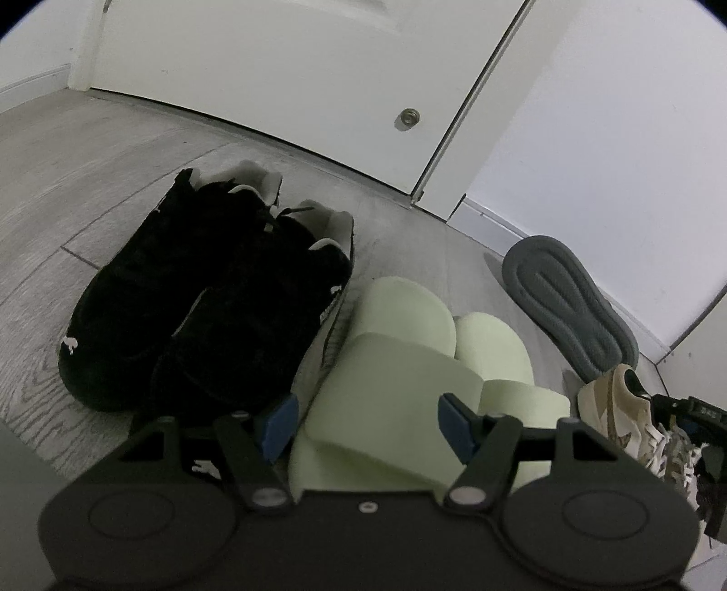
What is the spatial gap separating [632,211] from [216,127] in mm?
761

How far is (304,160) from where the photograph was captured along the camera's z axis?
1.609ft

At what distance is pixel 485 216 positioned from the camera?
516mm

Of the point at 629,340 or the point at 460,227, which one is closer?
the point at 629,340

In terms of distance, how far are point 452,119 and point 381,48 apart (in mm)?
151

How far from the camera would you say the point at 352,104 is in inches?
17.25

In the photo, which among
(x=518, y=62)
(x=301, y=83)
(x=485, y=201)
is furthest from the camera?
(x=485, y=201)

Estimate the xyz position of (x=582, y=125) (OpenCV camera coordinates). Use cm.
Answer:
(34.2, -30.2, 38.7)

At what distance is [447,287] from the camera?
1.303 ft

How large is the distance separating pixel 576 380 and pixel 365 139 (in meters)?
0.472

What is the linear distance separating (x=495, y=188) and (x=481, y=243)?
101 millimetres

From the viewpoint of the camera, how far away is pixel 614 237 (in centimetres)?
49.8

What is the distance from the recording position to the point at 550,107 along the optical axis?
1.264 ft

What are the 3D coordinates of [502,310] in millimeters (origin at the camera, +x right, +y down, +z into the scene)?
(184, -9, 428)

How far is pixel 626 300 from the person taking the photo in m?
0.577

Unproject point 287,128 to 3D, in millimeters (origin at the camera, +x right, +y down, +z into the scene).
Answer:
(-124, -304, 476)

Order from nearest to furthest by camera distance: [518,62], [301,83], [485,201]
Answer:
[518,62]
[301,83]
[485,201]

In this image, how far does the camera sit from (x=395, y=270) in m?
0.372

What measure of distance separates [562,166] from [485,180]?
0.137m

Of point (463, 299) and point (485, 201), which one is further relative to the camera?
point (485, 201)

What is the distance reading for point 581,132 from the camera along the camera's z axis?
0.396 metres

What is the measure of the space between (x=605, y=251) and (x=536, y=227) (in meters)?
0.164

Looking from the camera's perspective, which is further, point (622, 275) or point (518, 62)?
point (622, 275)
